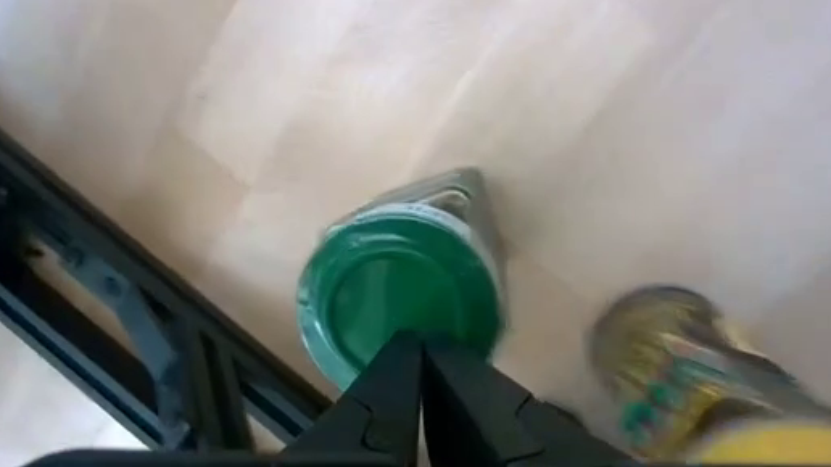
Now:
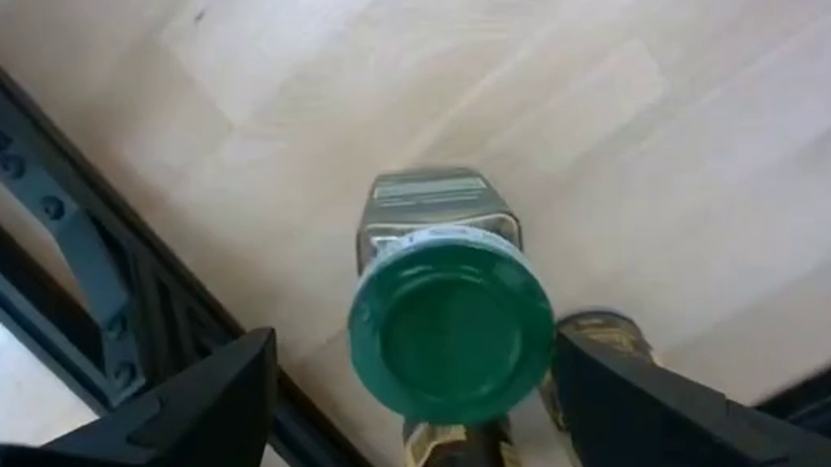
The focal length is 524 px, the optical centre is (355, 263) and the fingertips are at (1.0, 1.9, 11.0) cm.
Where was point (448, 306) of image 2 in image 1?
[383, 280]
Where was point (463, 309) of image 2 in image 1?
[398, 281]
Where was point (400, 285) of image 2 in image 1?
[334, 268]
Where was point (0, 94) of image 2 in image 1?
[60, 201]
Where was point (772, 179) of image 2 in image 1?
[817, 92]
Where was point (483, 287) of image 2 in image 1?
[414, 256]
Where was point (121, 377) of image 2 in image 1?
[178, 425]
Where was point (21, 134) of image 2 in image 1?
[77, 228]
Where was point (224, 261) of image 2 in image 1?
[264, 307]
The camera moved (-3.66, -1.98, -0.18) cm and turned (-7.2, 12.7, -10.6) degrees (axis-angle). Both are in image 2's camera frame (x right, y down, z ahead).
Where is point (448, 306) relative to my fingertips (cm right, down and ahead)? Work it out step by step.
Same point in image 1: (383, 280)
Lens distortion: small
Corrected for the turn = (383, 280) rotated by (7.2, -12.7, 10.6) degrees = (269, 208)
Shift in x = 269 - 448 = -179 px
Pixels from centre = 269 - 355 = -86 px
Depth = (focal length * move right - pixels from centre * move ahead) / shift = (524 * (-3.66) - (-86) * (-0.18)) / (-179) = (-1917.84 - 15.48) / (-179) = -1933.32 / (-179) = 10.8 cm
Right of the camera = (x - centre x) * depth / focal length = (448 - 355) * 10.8 / 524 = 1.9 cm
Down from the camera = (y - centre y) * depth / focal length = (306 - 263) * 10.8 / 524 = 0.9 cm
Offset = (right, down, depth) - fingertips = (1.9, 0.9, 10.8) - (1.0, 1.9, 11.0) = (0.9, -1.0, -0.2) cm
Between the fingers? yes
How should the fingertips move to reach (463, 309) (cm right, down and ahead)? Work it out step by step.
Same point in image 1: (398, 281)
Lens distortion: small
Corrected for the turn = (398, 281) rotated by (7.2, -12.7, 10.6) degrees = (284, 212)
Shift in x = 284 - 463 = -179 px
Pixels from centre = 284 - 355 = -71 px
Depth = (focal length * move right - pixels from centre * move ahead) / shift = (524 * (-3.66) - (-71) * (-0.18)) / (-179) = (-1917.84 - 12.78) / (-179) = -1930.62 / (-179) = 10.8 cm
Right of the camera = (x - centre x) * depth / focal length = (463 - 355) * 10.8 / 524 = 2.2 cm
Down from the camera = (y - centre y) * depth / focal length = (309 - 263) * 10.8 / 524 = 0.9 cm
Offset = (right, down, depth) - fingertips = (2.2, 0.9, 10.8) - (1.0, 1.9, 11.0) = (1.2, -1.0, -0.2) cm
Between the fingers? yes
